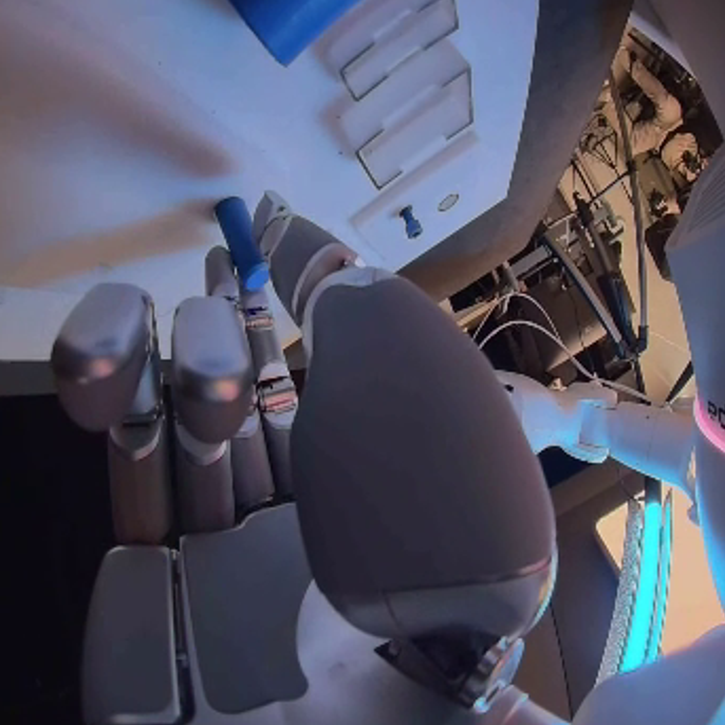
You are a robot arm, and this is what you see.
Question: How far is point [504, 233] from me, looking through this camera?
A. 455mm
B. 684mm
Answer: A

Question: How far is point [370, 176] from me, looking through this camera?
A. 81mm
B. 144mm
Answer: B

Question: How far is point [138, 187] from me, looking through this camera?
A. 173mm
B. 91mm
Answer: B

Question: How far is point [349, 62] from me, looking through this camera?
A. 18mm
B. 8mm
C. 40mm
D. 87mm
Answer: D

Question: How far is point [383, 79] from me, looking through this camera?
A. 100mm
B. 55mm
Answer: A

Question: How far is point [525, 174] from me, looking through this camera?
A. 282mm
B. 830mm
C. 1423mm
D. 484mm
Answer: A

